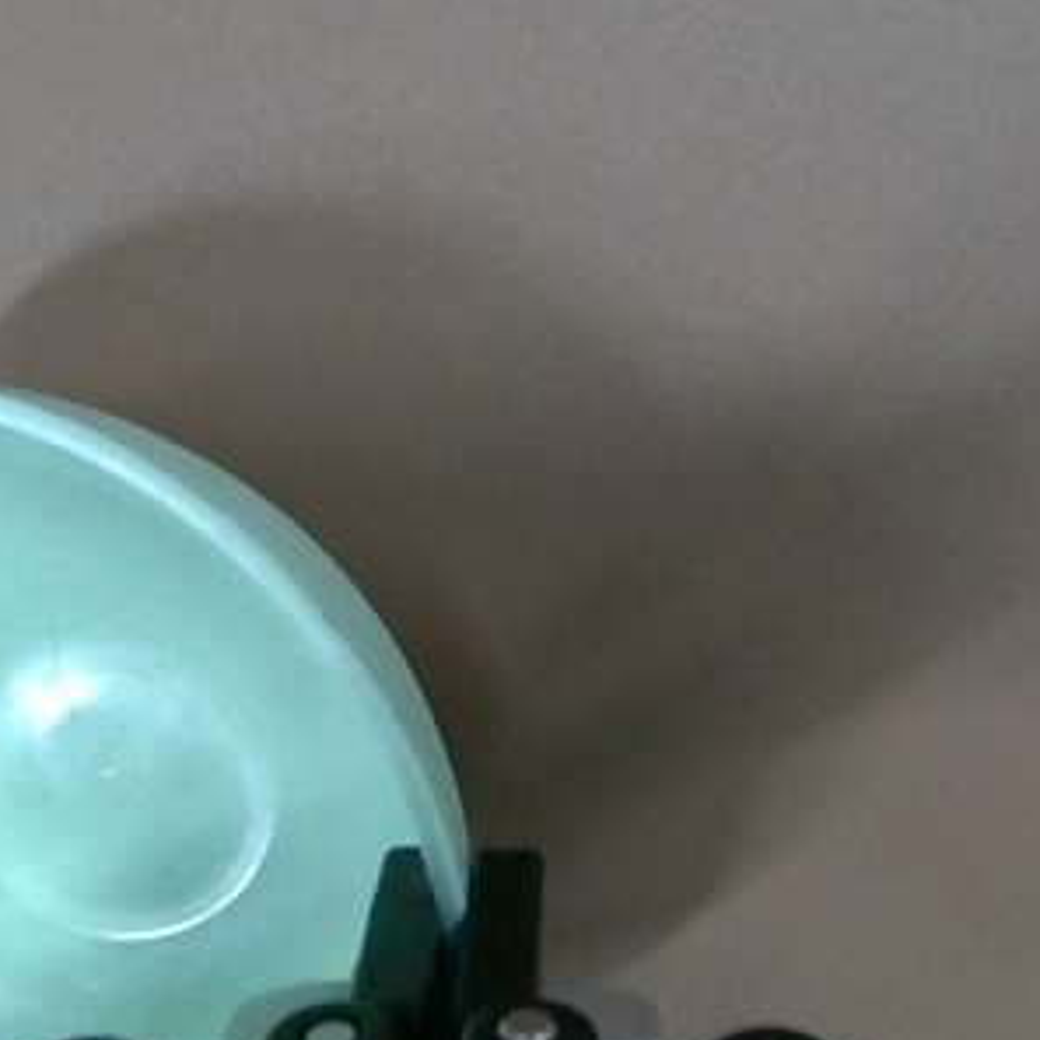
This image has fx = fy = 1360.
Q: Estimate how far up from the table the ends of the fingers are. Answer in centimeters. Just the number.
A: 4.1
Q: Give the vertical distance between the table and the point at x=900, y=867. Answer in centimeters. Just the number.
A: 0.0
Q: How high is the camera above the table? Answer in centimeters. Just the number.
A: 18.4
